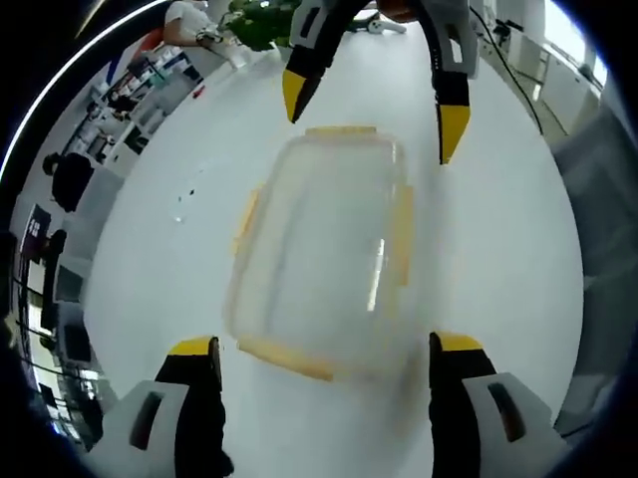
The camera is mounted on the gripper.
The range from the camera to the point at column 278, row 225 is 9 inches.
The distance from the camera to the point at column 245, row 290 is 8 inches.
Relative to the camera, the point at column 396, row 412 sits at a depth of 5 inches.
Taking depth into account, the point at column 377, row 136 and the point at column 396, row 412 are 12 inches apart.
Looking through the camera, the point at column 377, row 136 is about 10 inches away.
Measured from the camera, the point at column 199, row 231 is 10 inches away.
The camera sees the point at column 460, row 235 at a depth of 7 inches.
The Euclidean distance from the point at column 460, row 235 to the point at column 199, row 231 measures 12 inches.
